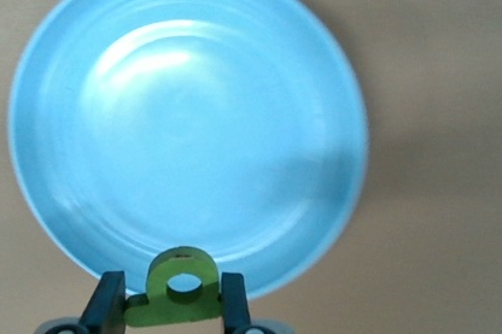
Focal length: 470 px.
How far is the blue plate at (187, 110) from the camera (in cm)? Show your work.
Actual size ≈ 19.7 cm
Edges: (10, 118), (366, 133)
Size in the image = √((366 - 10)² + (133 - 118)²) = 356 px
Distance from the camera = focal length × actual size / size in the image = 470 × 19.7 / 356 = 26.0 cm
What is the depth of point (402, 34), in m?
0.250
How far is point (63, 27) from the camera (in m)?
0.259
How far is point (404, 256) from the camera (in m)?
0.282
